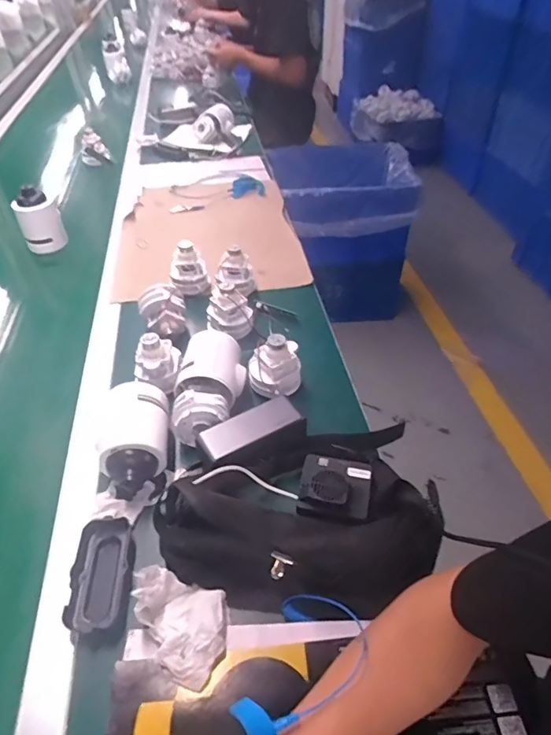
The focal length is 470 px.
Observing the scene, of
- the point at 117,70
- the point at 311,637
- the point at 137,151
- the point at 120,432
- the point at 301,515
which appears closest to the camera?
the point at 311,637

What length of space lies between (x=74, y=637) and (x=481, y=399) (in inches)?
63.89

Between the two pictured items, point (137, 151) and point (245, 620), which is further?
point (137, 151)

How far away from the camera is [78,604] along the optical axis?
46.2 centimetres

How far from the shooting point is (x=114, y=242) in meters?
1.034

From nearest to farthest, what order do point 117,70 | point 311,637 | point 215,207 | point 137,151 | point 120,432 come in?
1. point 311,637
2. point 120,432
3. point 215,207
4. point 137,151
5. point 117,70

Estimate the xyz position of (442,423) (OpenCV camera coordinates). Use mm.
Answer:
(594, 200, 1681)

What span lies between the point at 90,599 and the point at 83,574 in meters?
0.026

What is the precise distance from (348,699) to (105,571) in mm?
270

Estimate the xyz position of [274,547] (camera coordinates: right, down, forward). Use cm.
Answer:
(-0.1, 17.3, 45.5)

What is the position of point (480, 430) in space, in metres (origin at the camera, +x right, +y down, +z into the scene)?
(0.726, 0.224, 1.677)

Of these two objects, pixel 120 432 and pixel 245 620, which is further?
pixel 120 432

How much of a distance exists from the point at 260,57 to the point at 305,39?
0.270m

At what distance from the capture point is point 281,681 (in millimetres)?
419

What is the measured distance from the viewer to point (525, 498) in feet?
4.692

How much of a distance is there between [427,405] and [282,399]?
50.25 inches

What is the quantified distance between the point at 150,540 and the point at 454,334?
1756 mm

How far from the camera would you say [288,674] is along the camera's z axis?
1.383ft

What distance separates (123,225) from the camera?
3.483ft

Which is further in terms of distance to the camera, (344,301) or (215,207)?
(344,301)

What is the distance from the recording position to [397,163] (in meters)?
1.876

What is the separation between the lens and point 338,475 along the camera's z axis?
1.745ft

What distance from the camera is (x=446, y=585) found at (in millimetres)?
410
